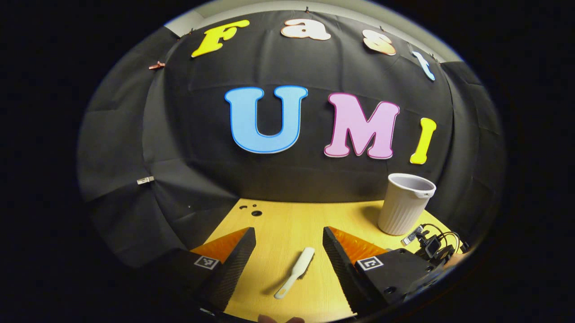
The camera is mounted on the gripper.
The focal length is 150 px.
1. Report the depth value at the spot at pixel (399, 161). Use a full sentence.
From the viewpoint of this photo, the spot at pixel (399, 161) is 53.3 centimeters away.
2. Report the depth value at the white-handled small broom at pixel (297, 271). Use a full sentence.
From the viewpoint of this photo, the white-handled small broom at pixel (297, 271) is 28.4 centimeters away.
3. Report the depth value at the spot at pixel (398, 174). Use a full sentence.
From the viewpoint of this photo, the spot at pixel (398, 174) is 47.7 centimeters away.
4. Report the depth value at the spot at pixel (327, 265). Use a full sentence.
From the viewpoint of this photo, the spot at pixel (327, 265) is 34.8 centimeters away.
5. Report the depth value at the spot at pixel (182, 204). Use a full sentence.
From the viewpoint of this photo, the spot at pixel (182, 204) is 57.3 centimeters away.
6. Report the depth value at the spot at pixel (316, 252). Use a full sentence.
From the viewpoint of this photo, the spot at pixel (316, 252) is 41.8 centimeters away.
